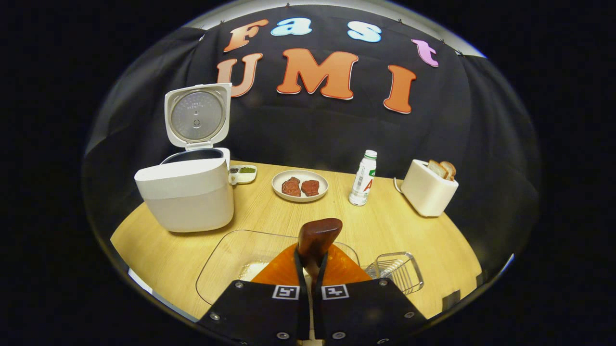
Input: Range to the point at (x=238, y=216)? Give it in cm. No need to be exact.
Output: The point at (x=238, y=216) sits about 39cm away.
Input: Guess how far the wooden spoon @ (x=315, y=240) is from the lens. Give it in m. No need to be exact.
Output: Somewhere near 0.10m.
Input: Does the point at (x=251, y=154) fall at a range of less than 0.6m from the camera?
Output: nope
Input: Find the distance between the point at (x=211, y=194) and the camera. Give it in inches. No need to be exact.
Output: The camera is 10in from the point at (x=211, y=194).
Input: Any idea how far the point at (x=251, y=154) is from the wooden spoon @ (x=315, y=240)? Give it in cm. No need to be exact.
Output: The distance is about 80cm.
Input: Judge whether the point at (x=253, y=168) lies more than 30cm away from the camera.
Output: yep
